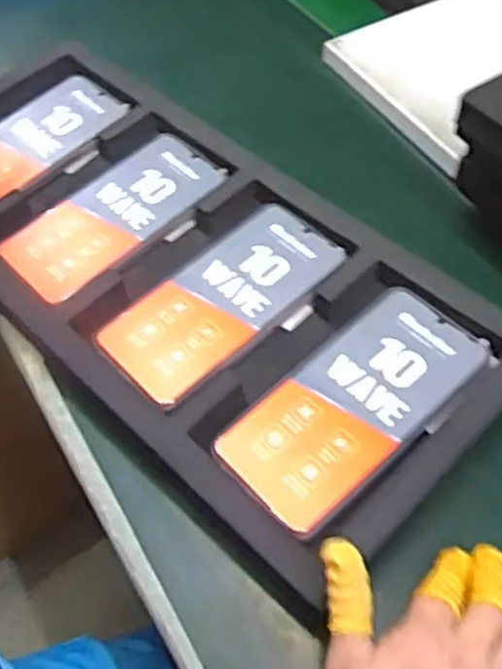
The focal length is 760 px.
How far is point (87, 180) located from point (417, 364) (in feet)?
0.942

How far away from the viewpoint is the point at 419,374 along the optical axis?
471 mm

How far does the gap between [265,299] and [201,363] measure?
0.064 m

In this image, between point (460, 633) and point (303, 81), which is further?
point (303, 81)

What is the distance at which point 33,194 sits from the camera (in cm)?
58.0

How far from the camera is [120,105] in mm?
614

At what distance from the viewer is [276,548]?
0.415 meters

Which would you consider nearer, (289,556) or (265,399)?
(289,556)

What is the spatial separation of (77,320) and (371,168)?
0.925 feet

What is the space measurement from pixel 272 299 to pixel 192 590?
7.46 inches

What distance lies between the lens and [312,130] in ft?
2.159

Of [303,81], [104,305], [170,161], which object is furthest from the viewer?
[303,81]

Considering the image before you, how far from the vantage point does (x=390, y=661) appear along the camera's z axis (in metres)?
0.350

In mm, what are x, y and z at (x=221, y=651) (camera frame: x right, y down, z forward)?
(-16, 166, 407)

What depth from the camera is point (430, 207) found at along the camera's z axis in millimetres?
591

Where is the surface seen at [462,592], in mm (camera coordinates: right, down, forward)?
(104, 127, 388)

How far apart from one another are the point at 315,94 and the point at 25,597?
2.793ft

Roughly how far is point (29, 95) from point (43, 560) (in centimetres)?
77.3

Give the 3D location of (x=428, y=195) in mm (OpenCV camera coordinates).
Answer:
(139, -109, 595)

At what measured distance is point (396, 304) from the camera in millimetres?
498

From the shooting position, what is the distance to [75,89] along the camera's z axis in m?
0.632

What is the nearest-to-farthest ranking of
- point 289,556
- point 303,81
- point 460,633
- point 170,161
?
1. point 460,633
2. point 289,556
3. point 170,161
4. point 303,81

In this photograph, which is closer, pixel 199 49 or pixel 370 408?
pixel 370 408
